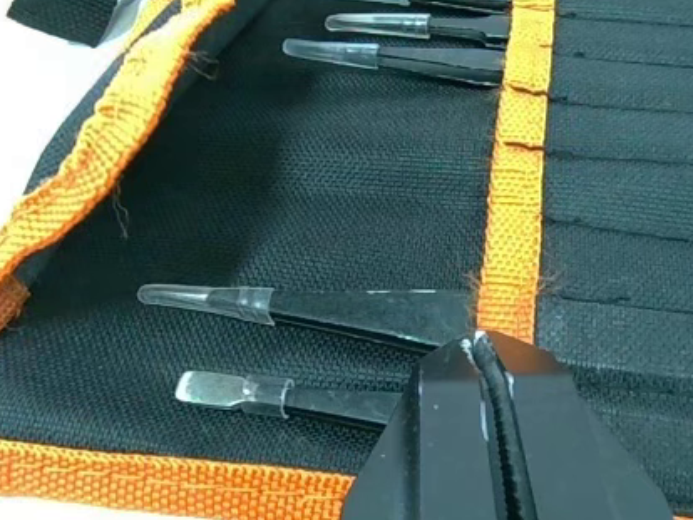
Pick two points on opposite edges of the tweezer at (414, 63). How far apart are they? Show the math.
Physical size ≈ 4.7 cm
Edge pixels: (296, 57), (503, 68)
Size in the image = √((503 - 296)² + (68 - 57)²) = 207 px
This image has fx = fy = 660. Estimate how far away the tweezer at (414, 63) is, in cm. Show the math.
Depth = focal length · physical size / size in the image = 660 · 4.7 / 207 = 15.0 cm
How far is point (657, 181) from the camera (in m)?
0.122
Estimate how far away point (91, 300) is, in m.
0.114
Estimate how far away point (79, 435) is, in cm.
9.9
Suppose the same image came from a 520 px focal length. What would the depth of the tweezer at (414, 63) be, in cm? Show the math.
Depth = focal length · physical size / size in the image = 520 · 4.7 / 207 = 11.8 cm
